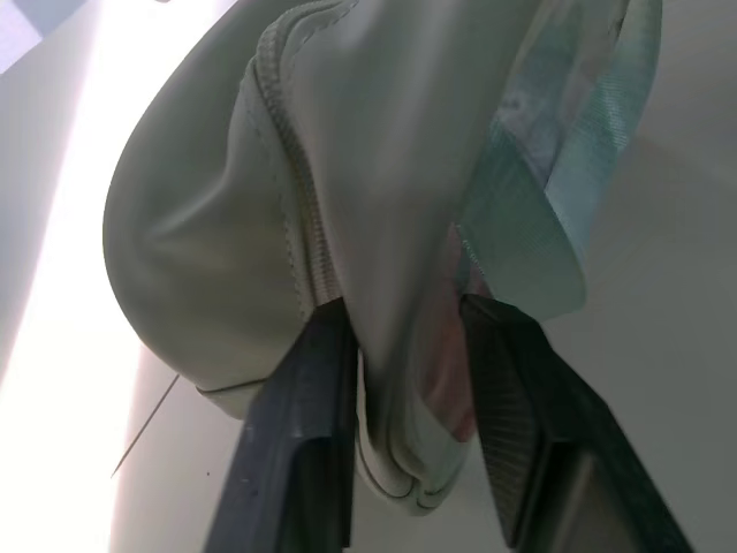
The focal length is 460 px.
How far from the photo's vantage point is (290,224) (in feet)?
0.313

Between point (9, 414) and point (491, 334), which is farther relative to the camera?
point (9, 414)

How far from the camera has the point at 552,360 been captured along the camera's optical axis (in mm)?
71

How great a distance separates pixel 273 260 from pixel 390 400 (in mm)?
43

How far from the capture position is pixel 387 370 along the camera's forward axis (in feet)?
0.254

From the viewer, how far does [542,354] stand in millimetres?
72

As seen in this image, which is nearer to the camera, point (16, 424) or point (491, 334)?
point (491, 334)

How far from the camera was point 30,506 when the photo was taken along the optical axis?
221 mm

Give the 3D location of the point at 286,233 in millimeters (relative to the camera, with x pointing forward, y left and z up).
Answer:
(98, 18, 10)

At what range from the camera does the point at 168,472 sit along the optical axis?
21.5cm

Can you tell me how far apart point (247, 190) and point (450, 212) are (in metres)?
0.046

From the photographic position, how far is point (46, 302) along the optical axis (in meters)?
0.284

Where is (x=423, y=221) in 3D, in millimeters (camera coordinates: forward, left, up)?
(72, -8, 9)

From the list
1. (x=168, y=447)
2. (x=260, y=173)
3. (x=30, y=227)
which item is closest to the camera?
(x=260, y=173)

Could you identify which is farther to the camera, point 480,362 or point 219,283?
point 219,283

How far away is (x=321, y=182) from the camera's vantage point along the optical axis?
0.258ft

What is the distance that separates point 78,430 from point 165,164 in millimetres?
194

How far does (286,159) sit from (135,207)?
0.045 metres

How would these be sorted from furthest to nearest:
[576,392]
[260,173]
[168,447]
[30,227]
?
[30,227] > [168,447] > [260,173] > [576,392]

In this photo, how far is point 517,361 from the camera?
0.231 ft

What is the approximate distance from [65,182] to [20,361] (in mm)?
145

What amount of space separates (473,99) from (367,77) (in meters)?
0.019

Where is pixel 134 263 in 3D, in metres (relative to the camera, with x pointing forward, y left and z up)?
(0.109, 0.057, 0.004)
